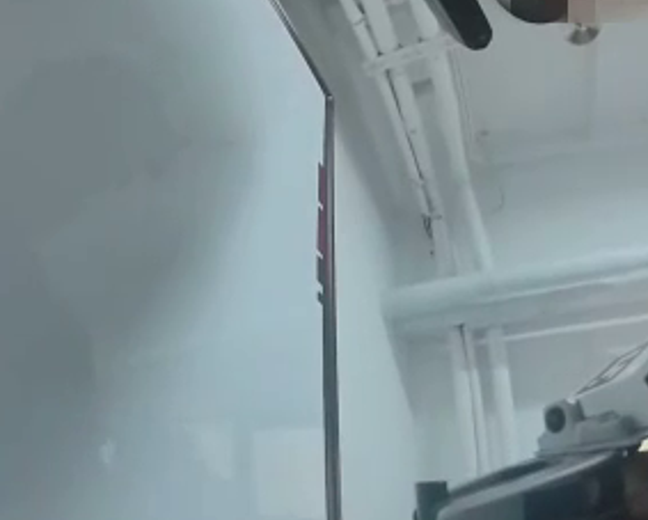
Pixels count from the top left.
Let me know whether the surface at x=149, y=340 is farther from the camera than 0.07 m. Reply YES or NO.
YES.
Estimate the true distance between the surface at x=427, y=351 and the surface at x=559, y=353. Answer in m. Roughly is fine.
0.8
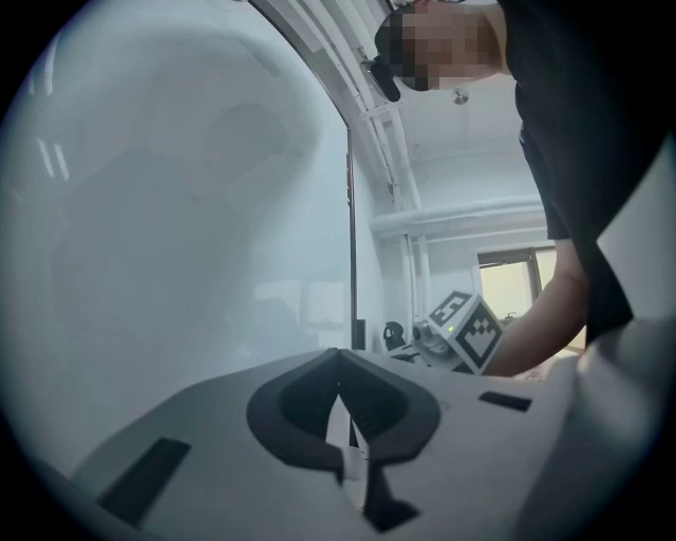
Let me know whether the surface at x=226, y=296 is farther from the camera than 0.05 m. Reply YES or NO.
YES.
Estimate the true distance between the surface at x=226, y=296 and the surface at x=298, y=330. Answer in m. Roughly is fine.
0.1
